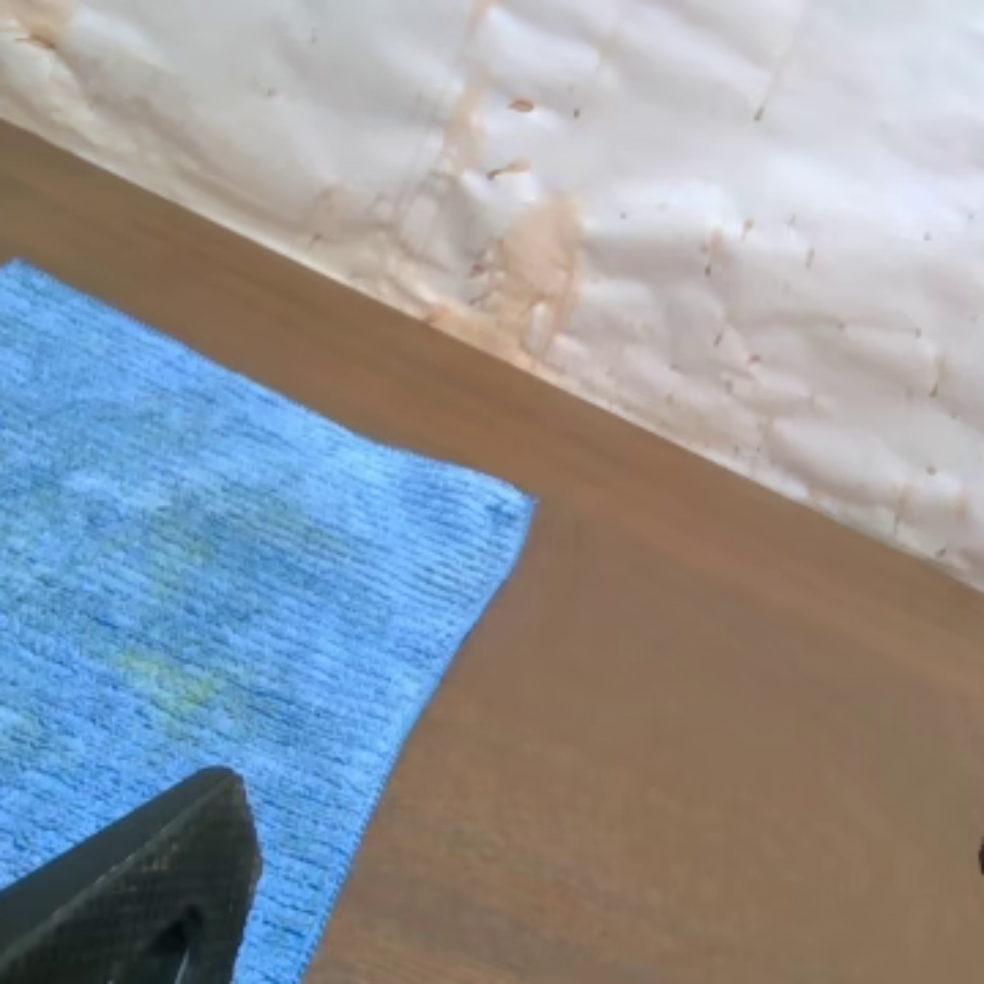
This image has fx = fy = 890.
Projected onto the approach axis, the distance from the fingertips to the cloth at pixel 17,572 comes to 17.4 cm.
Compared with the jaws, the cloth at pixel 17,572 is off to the left.
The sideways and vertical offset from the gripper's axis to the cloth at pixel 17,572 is 21.2 cm left and 8.4 cm down.
